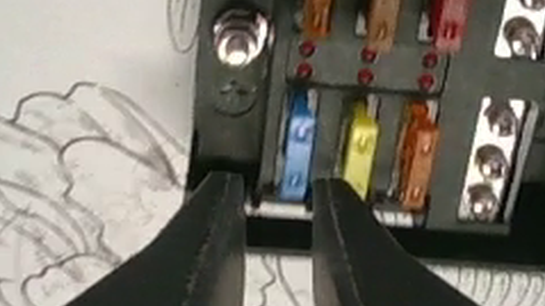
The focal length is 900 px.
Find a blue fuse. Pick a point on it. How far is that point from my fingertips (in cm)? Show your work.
Where the fingertips would meet: pixel (248, 193), depth ≈ 15.0 cm
Blue fuse: pixel (302, 122), depth ≈ 17.9 cm
Forward = object depth − fingertip depth = 17.9 − 15.0 = 2.9 cm
Right of the fingertips ≈ 0.9 cm
Down from the fingertips ≈ -1.1 cm
Distance = √(forward² + right² + down²) = √(2.9² + 0.9² + (-1.1)²) = 3.2 cm
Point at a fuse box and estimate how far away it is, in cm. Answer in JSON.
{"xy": [409, 3], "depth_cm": 17.5}
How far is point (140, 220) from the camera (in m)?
0.226
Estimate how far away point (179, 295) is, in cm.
9.2
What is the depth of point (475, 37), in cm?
17.7
